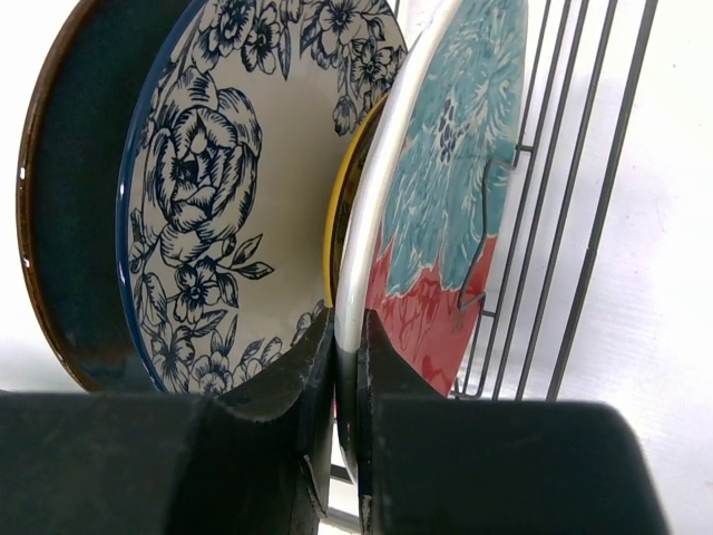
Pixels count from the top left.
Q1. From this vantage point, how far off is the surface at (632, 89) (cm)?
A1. Around 27.0 cm

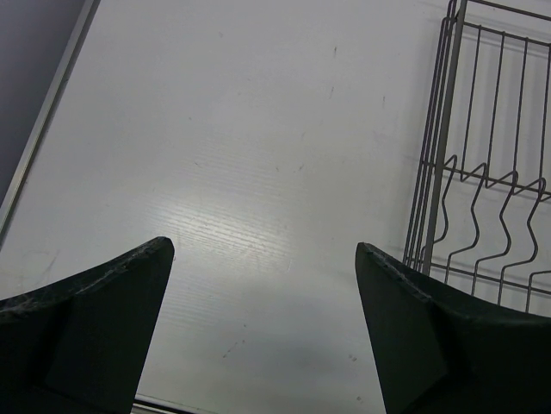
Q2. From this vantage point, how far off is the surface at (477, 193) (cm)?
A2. Around 38.7 cm

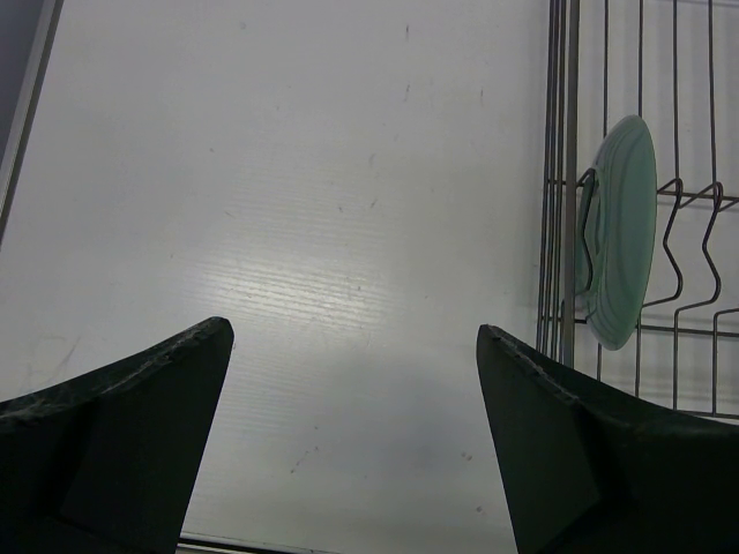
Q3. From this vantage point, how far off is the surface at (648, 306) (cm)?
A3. Around 36.2 cm

